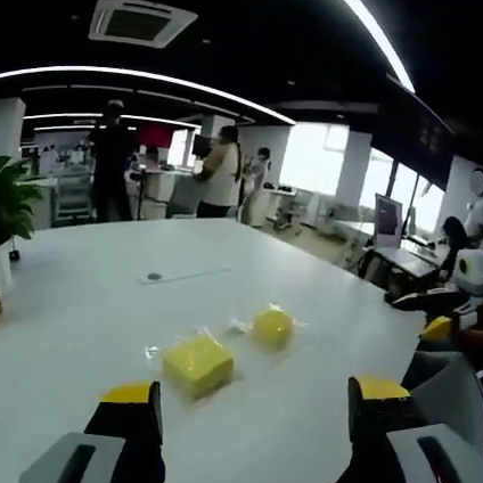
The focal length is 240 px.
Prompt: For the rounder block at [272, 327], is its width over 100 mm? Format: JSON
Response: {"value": false}

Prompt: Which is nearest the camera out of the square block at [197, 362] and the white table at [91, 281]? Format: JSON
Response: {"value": "square block"}

